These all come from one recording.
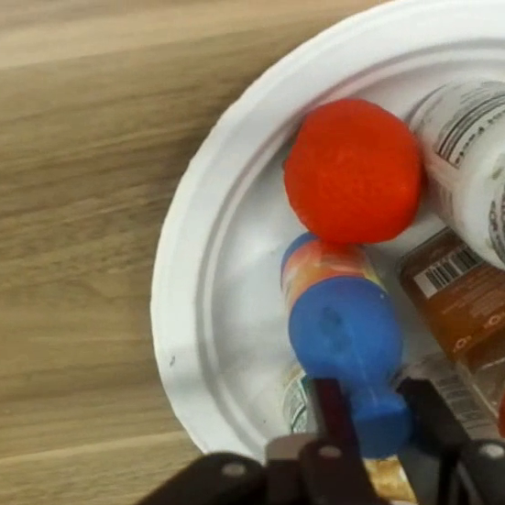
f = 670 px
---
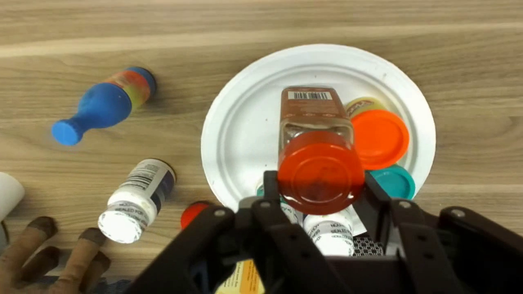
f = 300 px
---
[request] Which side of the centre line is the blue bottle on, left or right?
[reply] Left
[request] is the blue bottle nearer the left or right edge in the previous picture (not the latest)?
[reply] Right
